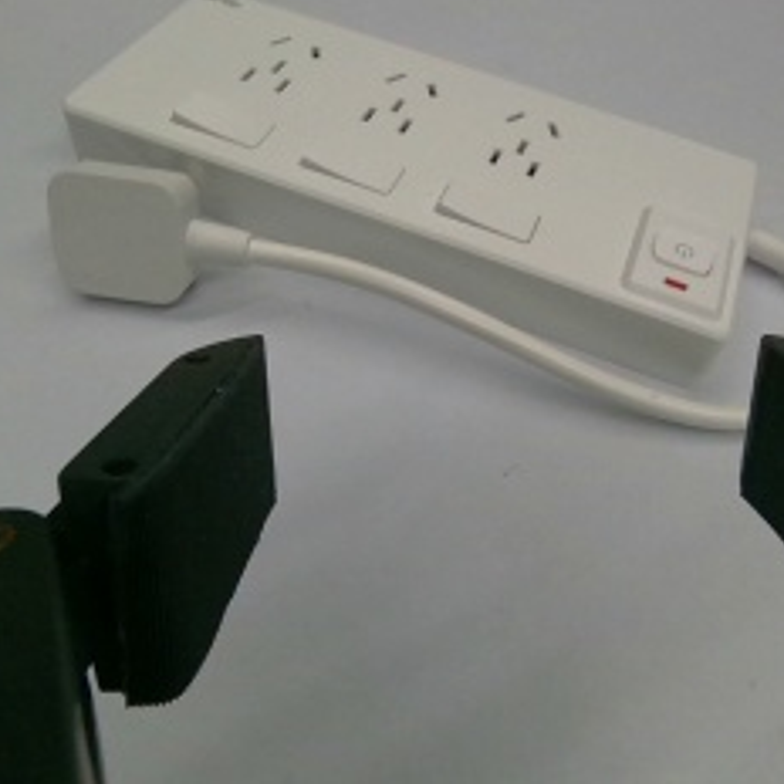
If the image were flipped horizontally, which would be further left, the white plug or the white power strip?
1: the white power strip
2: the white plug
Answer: 1
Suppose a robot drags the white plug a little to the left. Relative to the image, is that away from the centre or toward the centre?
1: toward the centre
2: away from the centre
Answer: 2
